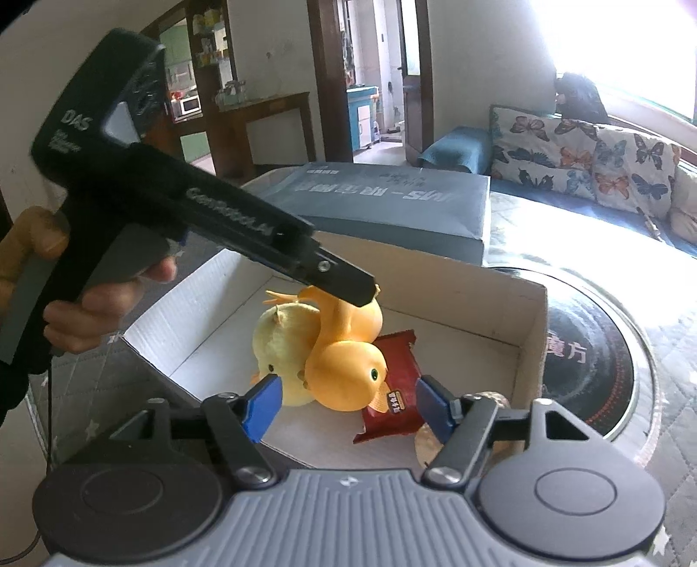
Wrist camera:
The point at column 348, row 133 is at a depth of 232.7 cm.
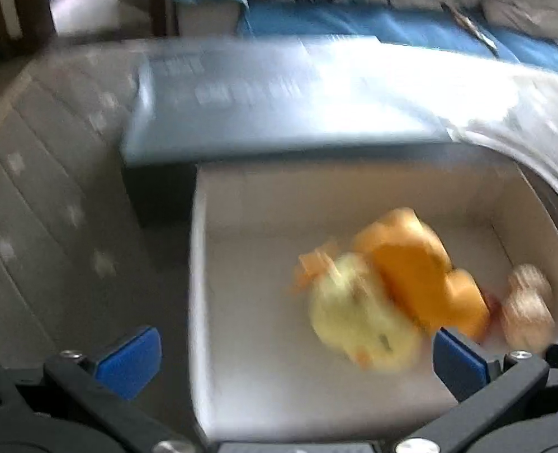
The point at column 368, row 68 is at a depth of 41.2 cm.
